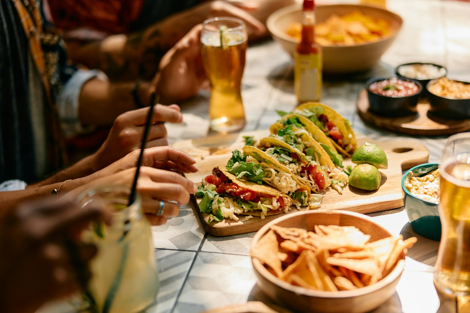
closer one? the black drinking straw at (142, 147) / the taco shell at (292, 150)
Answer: The black drinking straw
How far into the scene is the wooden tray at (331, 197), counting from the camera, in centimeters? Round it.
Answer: Around 84cm
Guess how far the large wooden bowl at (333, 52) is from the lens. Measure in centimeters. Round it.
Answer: Around 116cm
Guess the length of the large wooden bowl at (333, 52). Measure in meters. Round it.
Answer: Around 0.24m
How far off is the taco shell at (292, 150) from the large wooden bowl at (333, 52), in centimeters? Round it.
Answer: Around 37cm
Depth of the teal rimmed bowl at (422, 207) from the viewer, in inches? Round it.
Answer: Around 29in
